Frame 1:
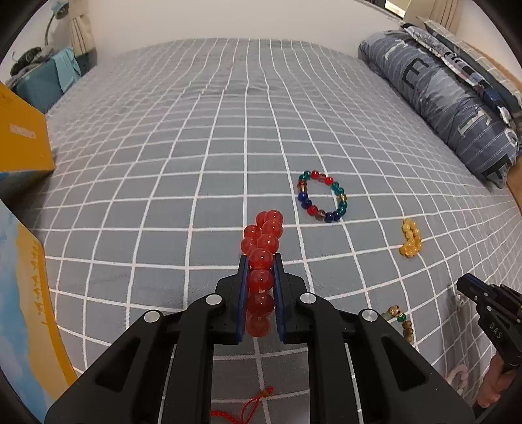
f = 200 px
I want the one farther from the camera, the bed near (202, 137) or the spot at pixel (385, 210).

bed near (202, 137)

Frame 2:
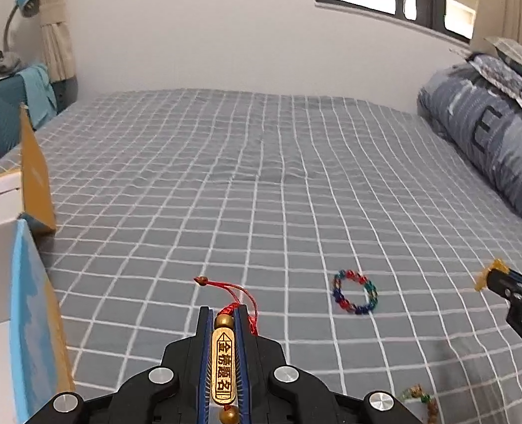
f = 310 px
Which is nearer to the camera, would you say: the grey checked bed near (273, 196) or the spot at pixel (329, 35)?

grey checked bed near (273, 196)

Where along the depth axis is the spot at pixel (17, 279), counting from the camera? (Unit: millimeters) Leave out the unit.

157

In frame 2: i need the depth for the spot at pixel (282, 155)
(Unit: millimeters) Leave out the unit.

739

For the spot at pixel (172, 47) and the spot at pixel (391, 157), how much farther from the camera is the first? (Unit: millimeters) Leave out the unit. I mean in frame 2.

198

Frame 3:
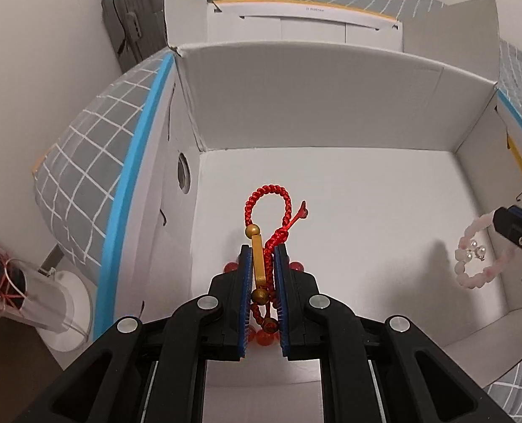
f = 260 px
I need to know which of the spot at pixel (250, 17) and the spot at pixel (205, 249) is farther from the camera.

spot at pixel (250, 17)

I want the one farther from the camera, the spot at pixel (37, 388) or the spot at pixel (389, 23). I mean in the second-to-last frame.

spot at pixel (389, 23)

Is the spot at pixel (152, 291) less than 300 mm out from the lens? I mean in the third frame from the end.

yes

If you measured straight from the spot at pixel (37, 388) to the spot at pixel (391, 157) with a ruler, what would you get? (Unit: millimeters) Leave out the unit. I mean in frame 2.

904

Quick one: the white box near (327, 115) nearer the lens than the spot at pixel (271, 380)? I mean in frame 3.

no

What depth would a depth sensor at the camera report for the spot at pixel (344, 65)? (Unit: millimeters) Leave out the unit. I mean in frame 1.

638

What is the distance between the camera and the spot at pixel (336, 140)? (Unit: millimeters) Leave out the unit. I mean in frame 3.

259

